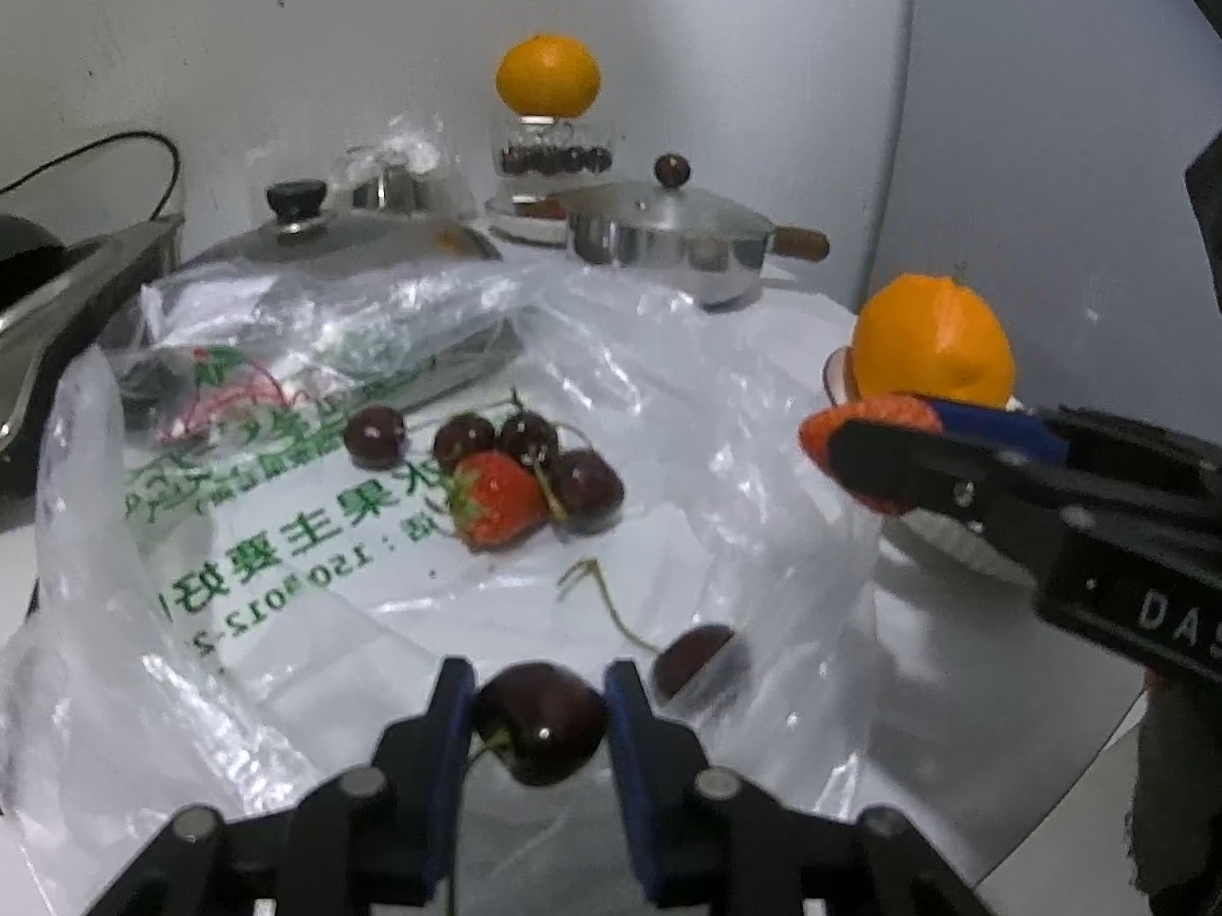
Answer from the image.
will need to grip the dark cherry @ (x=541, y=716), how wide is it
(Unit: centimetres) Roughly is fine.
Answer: Approximately 2 cm
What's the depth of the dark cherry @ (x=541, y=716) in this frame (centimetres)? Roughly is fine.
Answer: Approximately 10 cm
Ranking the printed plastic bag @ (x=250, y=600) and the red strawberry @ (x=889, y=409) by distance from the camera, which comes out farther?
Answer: The printed plastic bag
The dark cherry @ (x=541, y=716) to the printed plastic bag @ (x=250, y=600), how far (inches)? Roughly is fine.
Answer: Approximately 5 in
